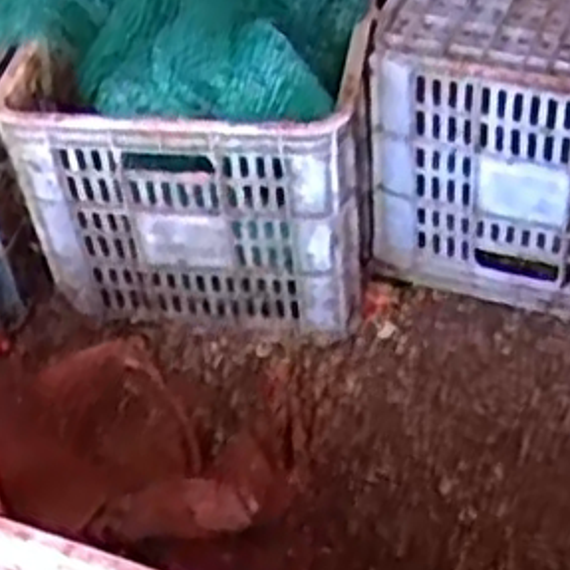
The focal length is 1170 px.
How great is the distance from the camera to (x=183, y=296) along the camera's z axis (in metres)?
1.246

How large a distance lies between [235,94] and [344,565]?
1.448 ft

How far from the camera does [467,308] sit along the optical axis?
1.265m

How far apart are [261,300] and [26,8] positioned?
387mm

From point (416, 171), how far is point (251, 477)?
14.35 inches

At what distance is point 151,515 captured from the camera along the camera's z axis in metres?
1.047

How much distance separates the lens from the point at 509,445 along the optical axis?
1.158 meters

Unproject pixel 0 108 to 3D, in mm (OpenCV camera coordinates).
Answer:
(-274, -170, 1129)

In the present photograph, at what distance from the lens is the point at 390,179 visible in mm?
1231

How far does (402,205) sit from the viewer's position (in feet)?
4.091

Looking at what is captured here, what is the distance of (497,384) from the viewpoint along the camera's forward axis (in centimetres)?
120.5

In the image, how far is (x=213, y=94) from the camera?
1031mm

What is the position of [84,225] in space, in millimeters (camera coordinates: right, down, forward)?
(-206, -61, 1198)

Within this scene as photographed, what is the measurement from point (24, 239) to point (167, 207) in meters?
0.234

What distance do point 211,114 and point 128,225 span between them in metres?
0.187

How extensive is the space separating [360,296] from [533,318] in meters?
0.188

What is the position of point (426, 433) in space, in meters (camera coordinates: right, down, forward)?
(0.142, 0.150, 1.170)

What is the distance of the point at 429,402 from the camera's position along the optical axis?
1.188 meters
